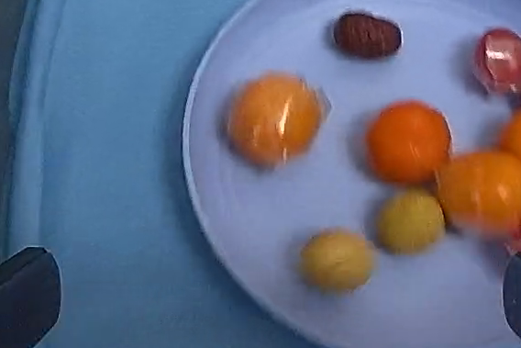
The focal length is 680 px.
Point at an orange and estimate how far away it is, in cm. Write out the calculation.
Position in the image: (410, 133)
Edge pixels: (366, 143), (450, 143)
Size in pixels = 450 − 366 = 84 px
Actual size ≈ 3.6 cm
Distance = focal length × actual size / size in pixels = 680 × 3.6 / 84 = 29.1 cm
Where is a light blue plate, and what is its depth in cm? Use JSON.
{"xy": [431, 308], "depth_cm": 26.5}
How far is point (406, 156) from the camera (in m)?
0.280
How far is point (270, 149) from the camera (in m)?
0.283
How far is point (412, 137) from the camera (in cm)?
28.1
